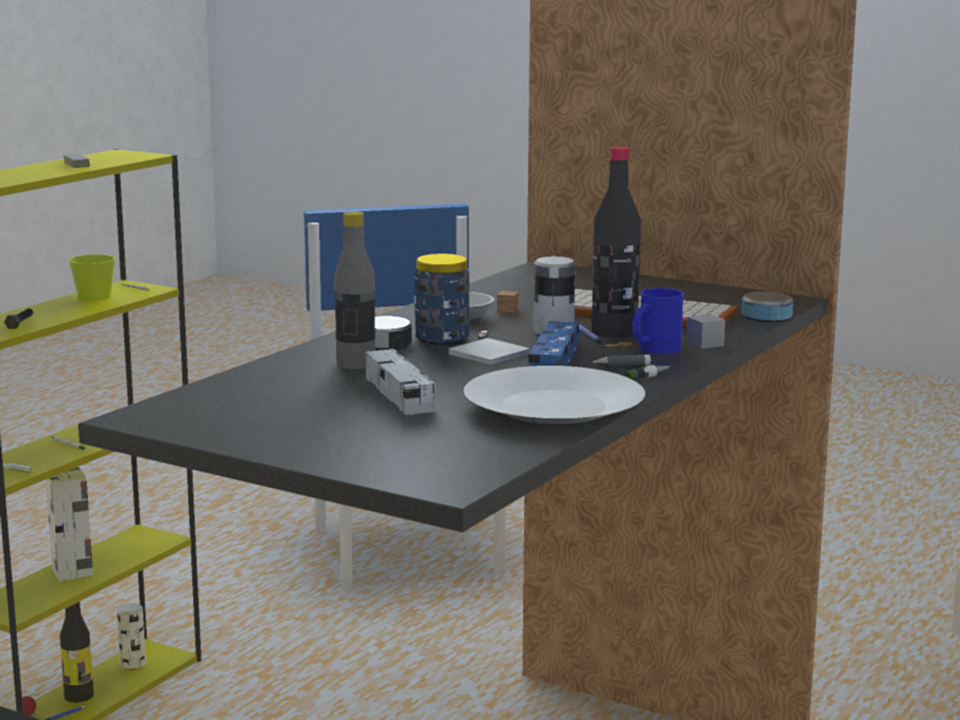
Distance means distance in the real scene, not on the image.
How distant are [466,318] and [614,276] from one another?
9.69 inches

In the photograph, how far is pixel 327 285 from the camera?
13.139 feet

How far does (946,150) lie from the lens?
5407 mm

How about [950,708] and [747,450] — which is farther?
[950,708]

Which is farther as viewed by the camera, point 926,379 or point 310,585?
point 926,379

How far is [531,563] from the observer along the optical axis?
10.857 feet

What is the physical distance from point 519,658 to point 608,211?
129.6 centimetres

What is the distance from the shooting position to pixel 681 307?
8.122 ft

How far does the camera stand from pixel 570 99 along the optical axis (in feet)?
9.888

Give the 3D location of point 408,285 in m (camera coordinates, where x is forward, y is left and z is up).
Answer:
(4.060, 0.182, 0.190)

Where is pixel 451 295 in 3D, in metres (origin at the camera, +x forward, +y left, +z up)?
(2.498, 0.045, 0.101)

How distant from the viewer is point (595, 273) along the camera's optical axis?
256.4cm

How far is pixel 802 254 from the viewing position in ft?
9.325

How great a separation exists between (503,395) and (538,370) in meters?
0.094

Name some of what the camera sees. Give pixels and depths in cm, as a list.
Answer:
- jar (441, 299): 249.7 cm
- cube (705, 331): 250.1 cm

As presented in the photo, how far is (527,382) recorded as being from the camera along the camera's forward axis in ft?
7.495

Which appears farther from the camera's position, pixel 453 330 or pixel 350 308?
pixel 453 330

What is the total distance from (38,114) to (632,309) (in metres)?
4.111
